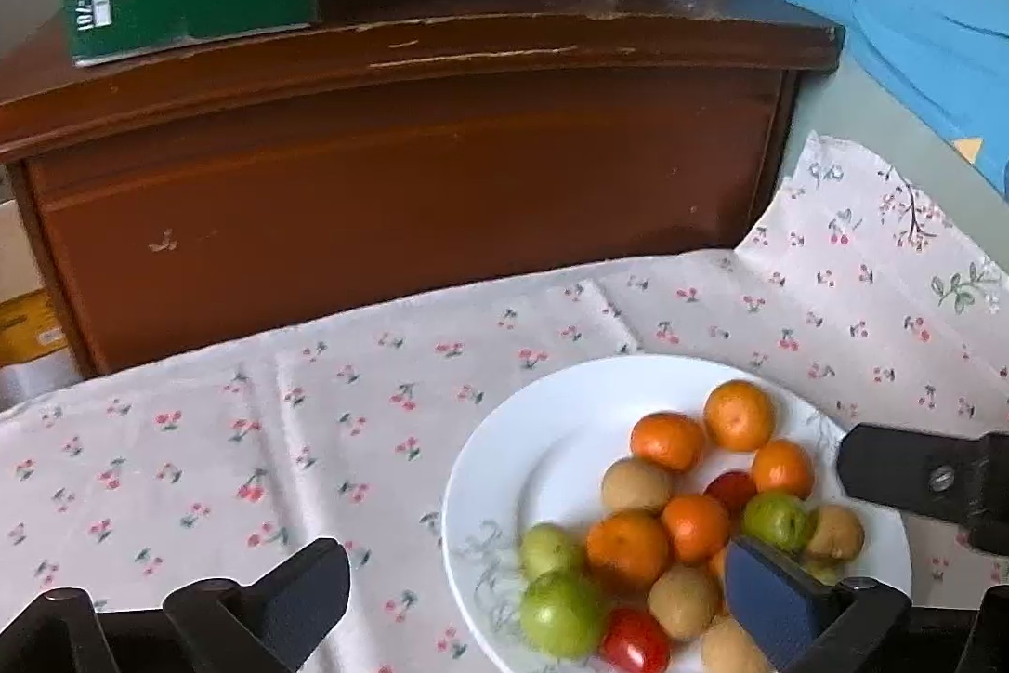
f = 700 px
<question>Teleop here, how wide is the orange @ (741, 415) so I can set the jaws? Report lengths in millimetres.</question>
<answer>~33 millimeters</answer>
<question>What's the 3D distance the white plate @ (535, 461) to the cherry-print cloth @ (143, 482)? Report lengths in millimetres.</question>
<answer>~189 millimeters</answer>
<question>Can you tell how far the white plate @ (535, 461) is from the camera? Report lengths in millimetres.</question>
<answer>~312 millimeters</answer>
